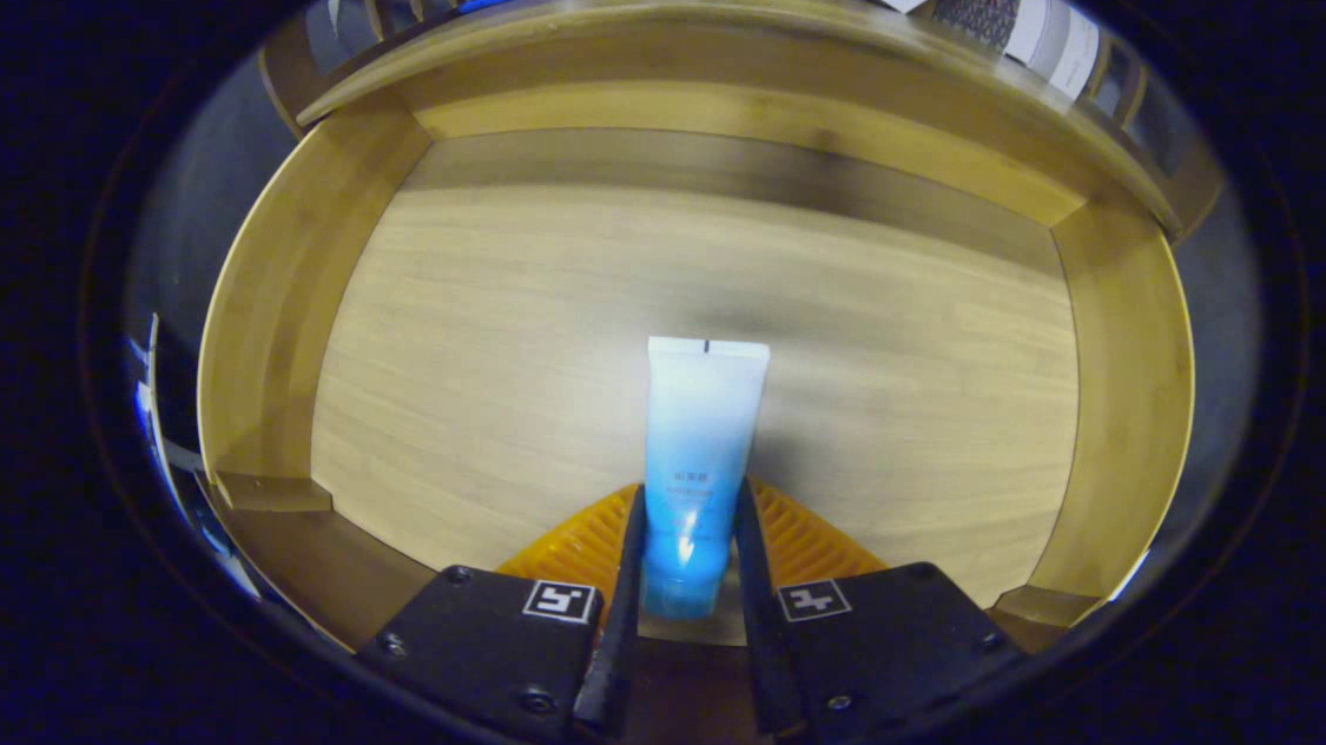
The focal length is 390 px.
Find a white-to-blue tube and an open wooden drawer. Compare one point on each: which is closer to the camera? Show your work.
White-to-blue tube: pixel (699, 461), depth ≈ 12.0 cm
Open wooden drawer: pixel (687, 296), depth ≈ 17.9 cm
Depths: 12.0 < 17.9
Answer: white-to-blue tube
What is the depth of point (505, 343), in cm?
17.0
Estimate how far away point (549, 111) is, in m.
0.189
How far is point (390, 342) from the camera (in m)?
0.166
